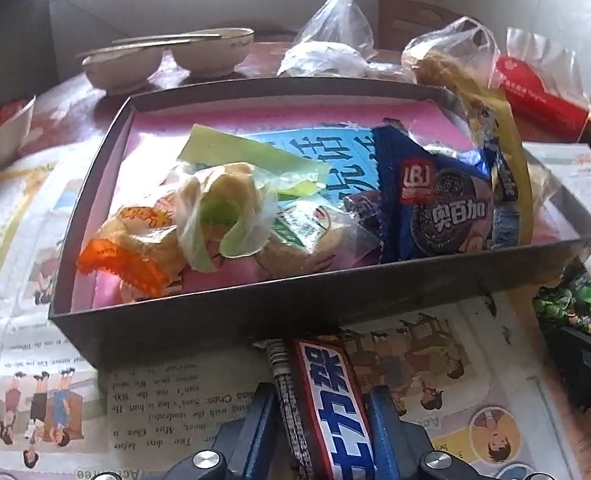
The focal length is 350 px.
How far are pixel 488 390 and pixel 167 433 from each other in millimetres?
136

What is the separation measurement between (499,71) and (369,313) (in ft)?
1.588

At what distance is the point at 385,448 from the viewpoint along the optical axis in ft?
0.245

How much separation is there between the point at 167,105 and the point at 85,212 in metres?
0.154

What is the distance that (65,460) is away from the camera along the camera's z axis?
0.306 ft

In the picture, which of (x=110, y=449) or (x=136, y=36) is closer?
(x=110, y=449)

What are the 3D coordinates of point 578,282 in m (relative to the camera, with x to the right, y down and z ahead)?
(0.143, 0.014, 0.133)

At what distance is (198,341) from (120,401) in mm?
43

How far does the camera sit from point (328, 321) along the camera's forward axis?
0.141m

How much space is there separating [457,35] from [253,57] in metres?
0.314

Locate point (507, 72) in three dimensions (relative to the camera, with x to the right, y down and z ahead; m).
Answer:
(0.313, -0.279, 0.422)

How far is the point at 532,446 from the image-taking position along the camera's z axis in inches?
4.08

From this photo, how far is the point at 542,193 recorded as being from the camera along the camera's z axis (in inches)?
6.81

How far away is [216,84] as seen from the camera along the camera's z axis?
272 mm

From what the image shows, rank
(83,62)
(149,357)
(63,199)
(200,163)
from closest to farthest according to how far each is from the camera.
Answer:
(149,357)
(200,163)
(63,199)
(83,62)

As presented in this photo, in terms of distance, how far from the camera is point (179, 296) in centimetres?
10.6

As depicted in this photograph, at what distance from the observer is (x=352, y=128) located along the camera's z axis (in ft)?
0.897

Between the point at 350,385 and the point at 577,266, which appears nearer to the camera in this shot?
the point at 350,385

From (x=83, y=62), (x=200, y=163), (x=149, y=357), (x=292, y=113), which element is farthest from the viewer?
(x=83, y=62)

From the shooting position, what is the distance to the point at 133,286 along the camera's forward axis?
137mm

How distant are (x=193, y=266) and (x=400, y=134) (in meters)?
0.098

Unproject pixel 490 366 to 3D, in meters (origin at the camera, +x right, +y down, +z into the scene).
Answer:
(0.090, 0.056, 0.134)
